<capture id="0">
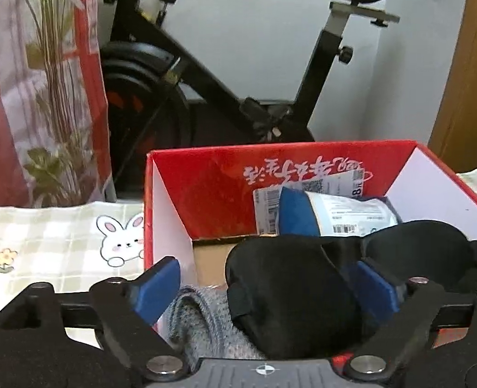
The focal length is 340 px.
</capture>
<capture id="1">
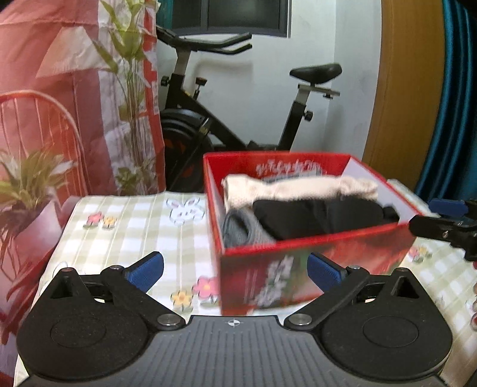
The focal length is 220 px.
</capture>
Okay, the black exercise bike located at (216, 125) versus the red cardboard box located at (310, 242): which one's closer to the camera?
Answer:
Comparing the black exercise bike located at (216, 125) with the red cardboard box located at (310, 242), the nearer to the camera is the red cardboard box.
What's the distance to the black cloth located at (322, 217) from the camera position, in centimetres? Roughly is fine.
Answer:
Along the camera's viewing axis, the black cloth located at (322, 217) is 29 cm out.
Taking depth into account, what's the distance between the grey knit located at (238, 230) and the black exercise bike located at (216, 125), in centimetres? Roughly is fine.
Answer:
Going straight from the grey knit located at (238, 230) to the black exercise bike located at (216, 125) covers 91 cm.
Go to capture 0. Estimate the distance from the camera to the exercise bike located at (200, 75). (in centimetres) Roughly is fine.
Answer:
The distance between the camera and the exercise bike located at (200, 75) comes out to 97 cm.
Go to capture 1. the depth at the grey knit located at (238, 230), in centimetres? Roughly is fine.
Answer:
The camera is separated from the grey knit located at (238, 230) by 22 cm.
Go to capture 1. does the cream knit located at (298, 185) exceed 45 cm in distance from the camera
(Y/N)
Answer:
N
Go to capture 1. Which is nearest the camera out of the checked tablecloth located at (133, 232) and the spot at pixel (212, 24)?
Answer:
Of the two, the checked tablecloth located at (133, 232) and the spot at pixel (212, 24), the one nearest the camera is the checked tablecloth located at (133, 232).
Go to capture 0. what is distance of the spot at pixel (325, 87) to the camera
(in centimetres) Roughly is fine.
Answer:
The camera depth at the spot at pixel (325, 87) is 125 cm.
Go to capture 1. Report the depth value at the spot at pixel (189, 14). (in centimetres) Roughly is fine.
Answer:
The picture puts the spot at pixel (189, 14) at a depth of 103 cm.
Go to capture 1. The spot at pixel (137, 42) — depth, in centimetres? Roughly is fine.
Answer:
Along the camera's viewing axis, the spot at pixel (137, 42) is 59 cm out.
